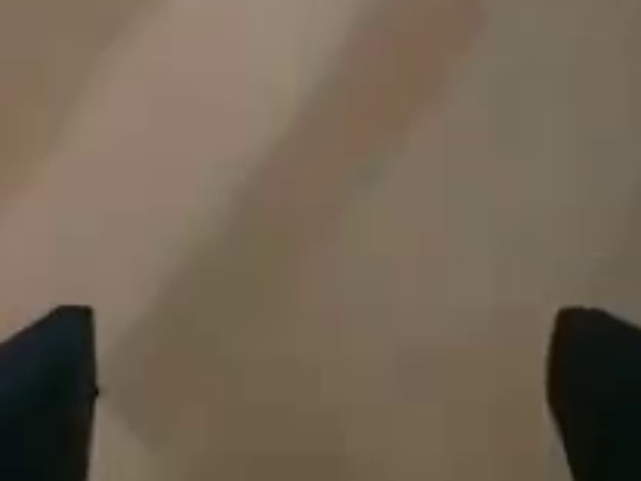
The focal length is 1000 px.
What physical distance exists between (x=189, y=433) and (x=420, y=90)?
54 millimetres

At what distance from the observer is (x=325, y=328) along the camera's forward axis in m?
0.13

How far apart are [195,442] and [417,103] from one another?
5.3 centimetres

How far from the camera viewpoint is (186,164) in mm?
137

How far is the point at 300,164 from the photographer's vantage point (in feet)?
0.44

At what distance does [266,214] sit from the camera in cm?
13.5

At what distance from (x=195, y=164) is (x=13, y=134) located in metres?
0.03

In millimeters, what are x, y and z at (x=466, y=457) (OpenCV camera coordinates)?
(17, 26, 126)

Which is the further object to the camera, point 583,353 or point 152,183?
point 152,183

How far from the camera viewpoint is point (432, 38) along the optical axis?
135 mm

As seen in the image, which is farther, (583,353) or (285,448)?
(285,448)

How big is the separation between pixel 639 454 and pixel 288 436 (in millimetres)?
55

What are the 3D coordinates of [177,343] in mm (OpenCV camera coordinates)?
(-20, 14, 134)

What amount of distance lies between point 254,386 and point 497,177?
0.04 metres

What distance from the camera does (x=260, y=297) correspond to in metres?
0.13

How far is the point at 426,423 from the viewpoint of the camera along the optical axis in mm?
128

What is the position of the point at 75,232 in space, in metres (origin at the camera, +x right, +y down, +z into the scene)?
(-0.035, -0.001, 0.139)

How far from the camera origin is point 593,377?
0.09 metres

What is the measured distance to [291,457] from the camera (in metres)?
0.13

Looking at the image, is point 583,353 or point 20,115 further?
point 20,115
